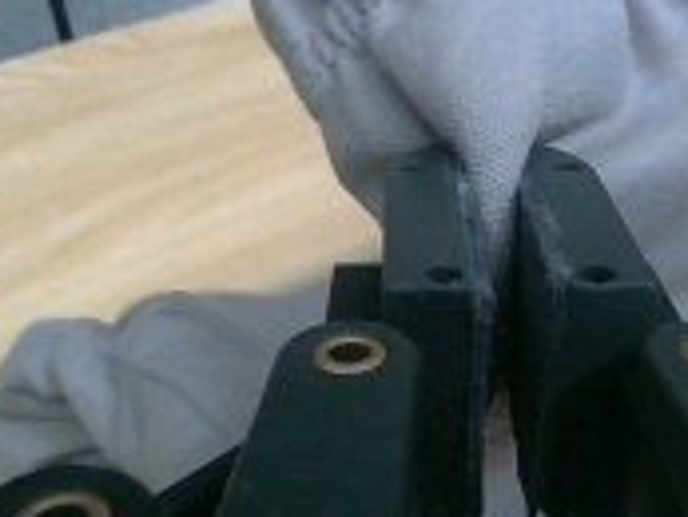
is the camera less than 300 mm away from the surface at <622, 169>
Reply YES or NO.
Answer: YES
Distance of the surface at <558, 65> relative to the surface at <184, 184>? Tell me briefly.
Answer: 277 mm or so.
Determine the additional camera distance of the surface at <487, 228> over the surface at <646, 308>. Tell me briefly.
Answer: About 21 mm.
Find the depth of the surface at <558, 65>. Tell me briefly.
Answer: Somewhere near 114 mm.
Distance from camera to the surface at <184, 184>: does it exceed 300 mm? Reply YES or NO.
Answer: YES
Say the depth of the surface at <518, 61>. Tell me briefly.
Answer: It's about 104 mm away.
